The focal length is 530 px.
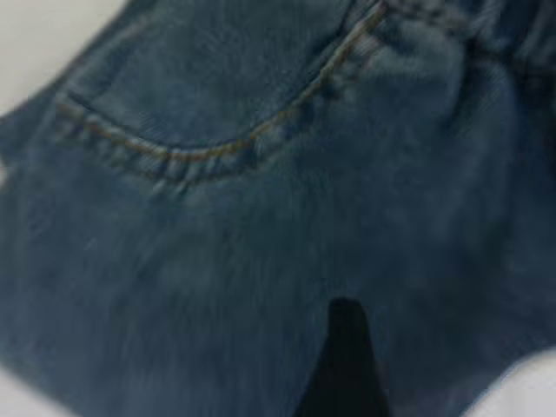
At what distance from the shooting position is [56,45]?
0.315 metres

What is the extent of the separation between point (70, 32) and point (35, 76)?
0.110 feet

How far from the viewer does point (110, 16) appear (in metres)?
0.313

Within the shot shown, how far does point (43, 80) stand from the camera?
0.316 m

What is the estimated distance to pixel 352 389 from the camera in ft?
0.291

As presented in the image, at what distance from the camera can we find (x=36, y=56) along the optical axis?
31.6cm

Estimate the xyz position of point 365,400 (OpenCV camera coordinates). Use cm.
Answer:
(1.3, 3.0, 8.5)

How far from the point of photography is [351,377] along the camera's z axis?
0.302ft

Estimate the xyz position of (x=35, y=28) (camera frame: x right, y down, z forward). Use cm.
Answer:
(-14.6, -10.9, 31.5)

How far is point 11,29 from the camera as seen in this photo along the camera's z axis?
314 millimetres

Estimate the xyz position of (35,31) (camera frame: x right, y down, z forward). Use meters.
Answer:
(-0.146, -0.107, 0.315)

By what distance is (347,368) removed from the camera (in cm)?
9.5

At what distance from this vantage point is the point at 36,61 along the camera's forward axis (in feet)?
1.036
